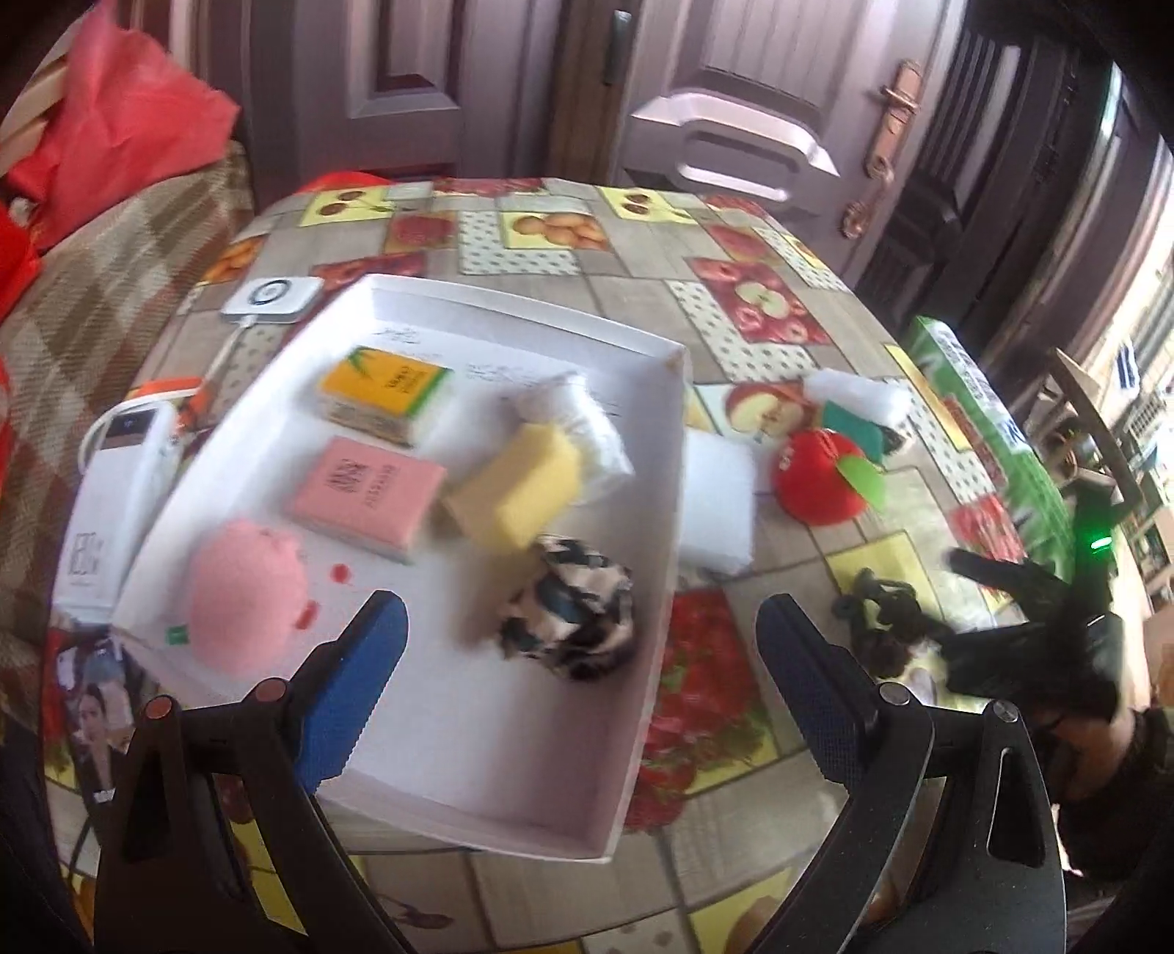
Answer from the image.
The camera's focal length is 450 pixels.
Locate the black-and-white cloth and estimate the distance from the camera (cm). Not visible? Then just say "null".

[568, 611], 18.8 cm

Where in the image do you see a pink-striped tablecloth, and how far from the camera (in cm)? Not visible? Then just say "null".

null

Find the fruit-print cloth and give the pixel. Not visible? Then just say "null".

[734, 308]

